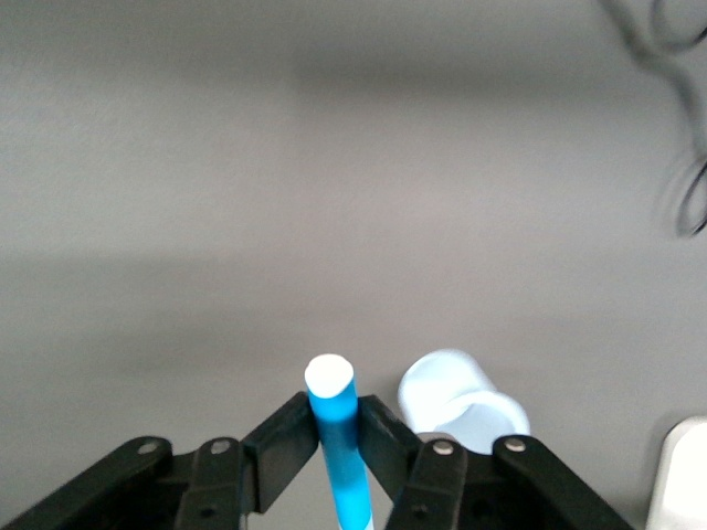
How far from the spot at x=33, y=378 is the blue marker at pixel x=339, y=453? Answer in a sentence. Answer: The distance is about 39.3 centimeters.
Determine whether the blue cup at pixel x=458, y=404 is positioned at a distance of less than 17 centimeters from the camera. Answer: No
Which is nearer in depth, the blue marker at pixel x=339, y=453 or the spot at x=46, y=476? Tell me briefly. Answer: The blue marker at pixel x=339, y=453.
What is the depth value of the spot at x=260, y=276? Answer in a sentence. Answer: I'd estimate 40.2 centimeters.
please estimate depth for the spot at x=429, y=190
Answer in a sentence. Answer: It's about 40.2 centimeters away.
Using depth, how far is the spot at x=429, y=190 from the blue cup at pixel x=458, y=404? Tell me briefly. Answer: Just about 19.3 centimeters.
